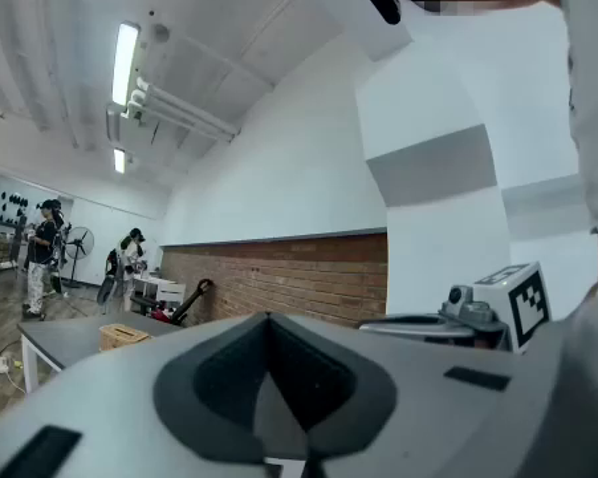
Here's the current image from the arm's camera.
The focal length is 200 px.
closer to viewer the surface at (174, 279) vs the distant box near (121, 335)	the distant box near (121, 335)
the surface at (153, 254) depth estimate	4.56m
closest to lens, the surface at (340, 299) or the surface at (187, 260)	the surface at (340, 299)
measured depth of the surface at (108, 56)	1.18m
the surface at (146, 206) distance to camera	4.46m
camera range to the surface at (203, 88)	1.83m
d(the distant box near (121, 335), the surface at (146, 206))	5.37m
measured distance the surface at (174, 279) to the surface at (187, 260)	0.77m
